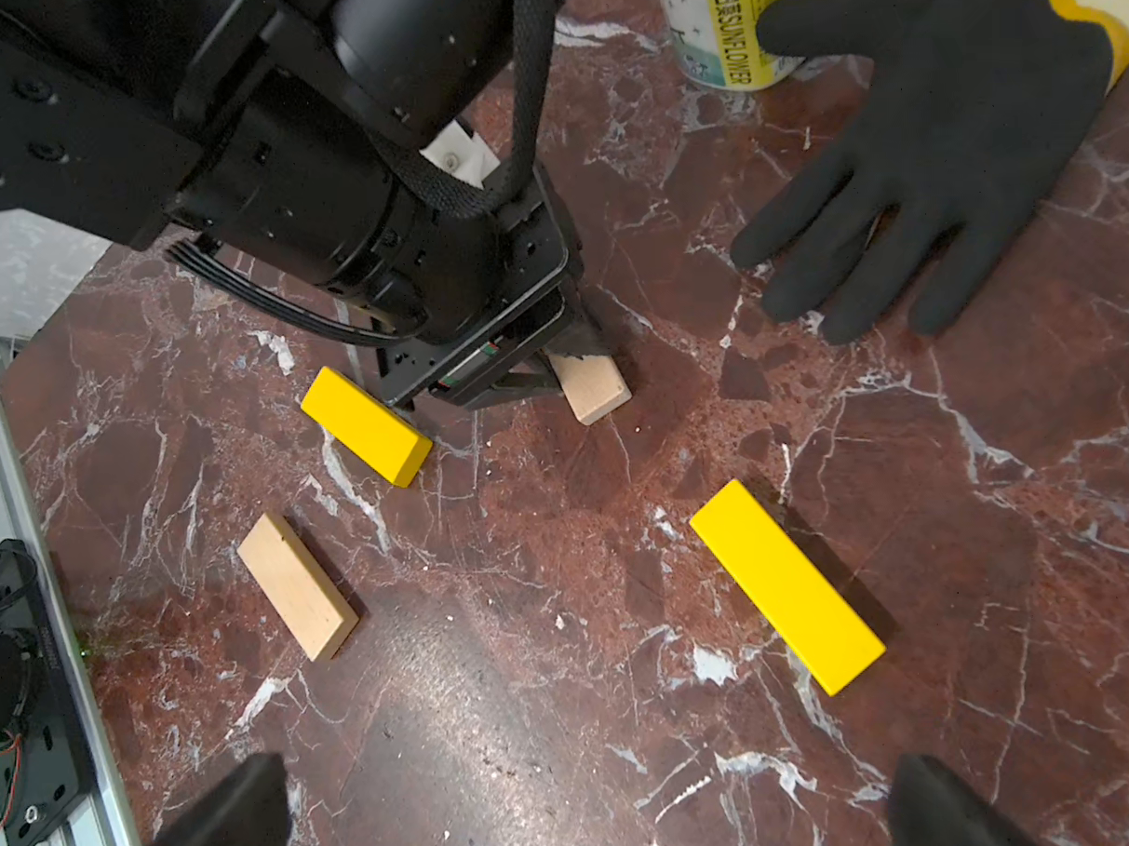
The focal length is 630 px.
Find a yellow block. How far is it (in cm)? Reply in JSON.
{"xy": [750, 543], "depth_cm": 28.3}
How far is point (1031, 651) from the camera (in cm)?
25.2
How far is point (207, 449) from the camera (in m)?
0.44
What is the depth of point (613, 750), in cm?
29.7
